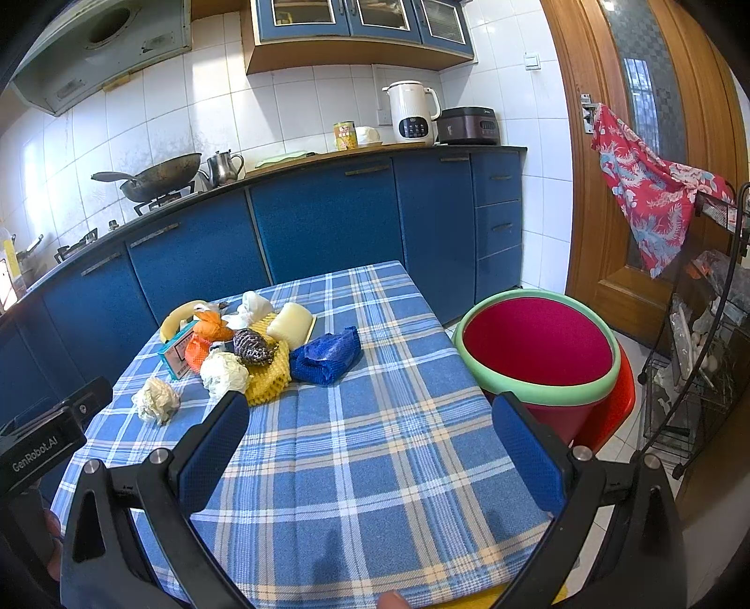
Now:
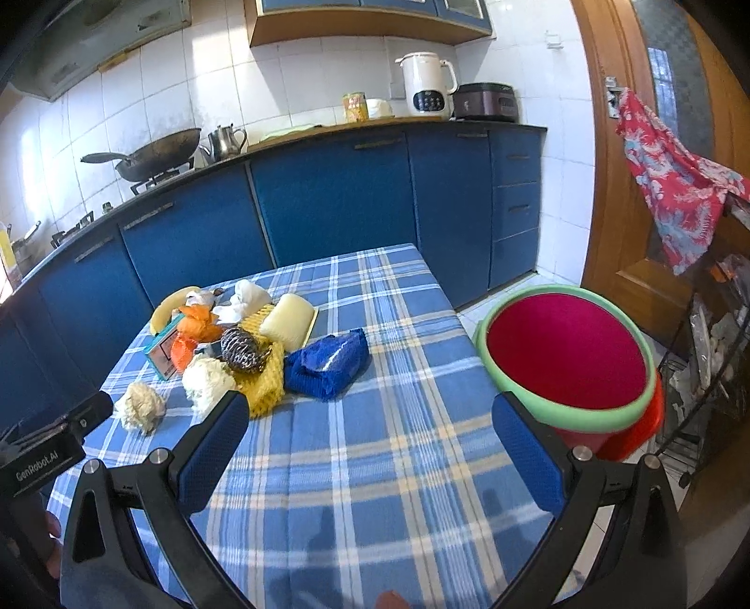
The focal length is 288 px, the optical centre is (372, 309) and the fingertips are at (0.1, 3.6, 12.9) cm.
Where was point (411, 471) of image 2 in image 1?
[398, 436]
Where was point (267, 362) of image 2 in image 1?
[275, 355]
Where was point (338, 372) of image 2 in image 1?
[335, 362]
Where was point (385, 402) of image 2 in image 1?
[375, 384]
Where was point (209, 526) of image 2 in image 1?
[224, 492]
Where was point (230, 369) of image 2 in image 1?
[243, 362]
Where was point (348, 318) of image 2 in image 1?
[343, 323]
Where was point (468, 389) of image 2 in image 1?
[445, 372]
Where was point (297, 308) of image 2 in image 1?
[298, 314]
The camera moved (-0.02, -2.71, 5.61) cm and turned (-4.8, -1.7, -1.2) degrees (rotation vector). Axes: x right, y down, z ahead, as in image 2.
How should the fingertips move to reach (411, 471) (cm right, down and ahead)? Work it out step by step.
Same point in image 1: (398, 436)
Lens distortion: too large to triangulate
Depth ~ 18.4 cm
Right of the camera ~ 2.8 cm
Down from the camera ~ 11.7 cm
From the fingertips = (right, down, depth) - fingertips = (2.8, 11.7, 18.4) - (0.1, 3.6, 12.9) = (2.7, 8.1, 5.5) cm
Between the fingers? no
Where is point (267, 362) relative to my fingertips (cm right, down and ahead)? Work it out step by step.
Same point in image 1: (275, 355)
Lens distortion: small
With the camera's turn undone = (275, 355) rotated by (4.8, 1.7, 1.2) degrees = (285, 328)
Disparity in y = 328 - 362 = -34 px
Pixels from centre = 328 - 309 = 19 px
Depth = (focal length * move down - pixels from centre * move ahead) / disparity = (288 * (-2.71) - 19 * 5.61) / (-34) = (-780.48 - 106.59) / (-34) = -887.07 / (-34) = 26.1 cm
Right of the camera ~ -10.1 cm
Down from the camera ~ 5.1 cm
From the fingertips = (right, down, depth) - fingertips = (-10.1, 5.1, 26.1) - (0.1, 3.6, 12.9) = (-10.2, 1.5, 13.2) cm
Between the fingers? no
